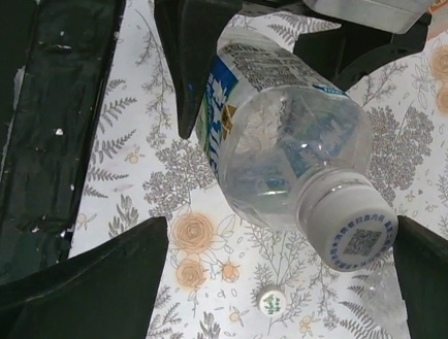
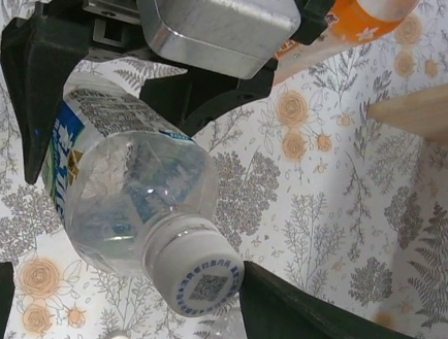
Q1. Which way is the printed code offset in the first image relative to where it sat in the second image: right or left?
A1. right

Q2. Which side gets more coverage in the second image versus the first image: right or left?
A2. right

